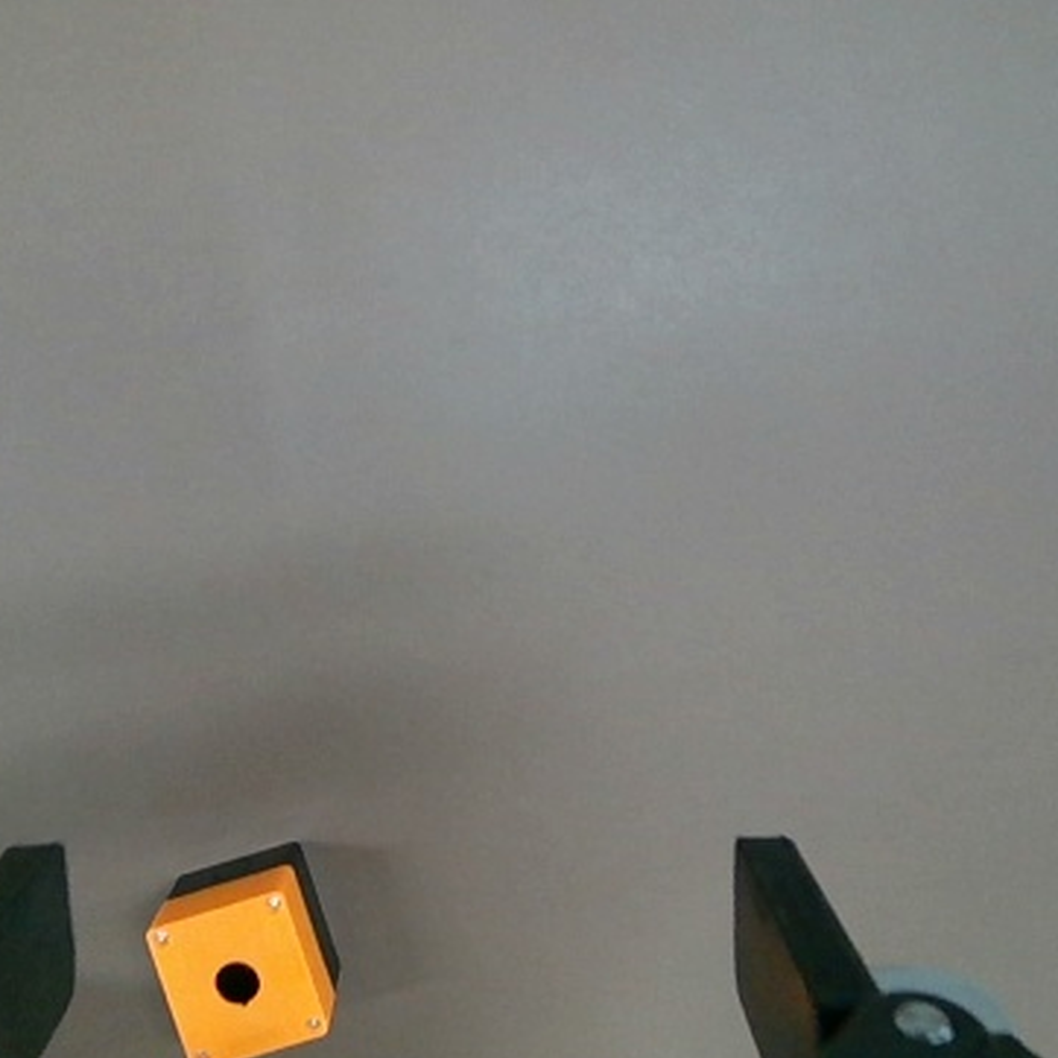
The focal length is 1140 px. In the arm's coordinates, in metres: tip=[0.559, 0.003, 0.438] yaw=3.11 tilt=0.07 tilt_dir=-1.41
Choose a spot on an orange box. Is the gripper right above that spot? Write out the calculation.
Orange box: pixel (241, 945)
Going straight down, the gripper lands at: (462, 522)
Offset right in the image ≈ -0.111 m
Offset up in the image ≈ -0.204 m
Image right, in the arm's axes = (cos(yaw), sin(yaw)) = (cos(3.11), sin(3.11)) = (-1.000, 0.032)
Image up, in the arm's axes = (-sin(yaw), cos(yaw)) = (-0.032, -1.000)
Move = offset right * image right + offset up * image up = -0.111 * (-1.000, 0.032) + (-0.204) * (-0.032, -1.000) = (0.118, 0.200) m
Target = tip + move = (0.559, 0.003) + (0.118, 0.200) = (0.677, 0.203) m
Distance to move = sqrt(0.118^2 + 0.200^2) = 0.232 m
Lined up (within 0.02 m)? 0.232 >= 0.02, so no
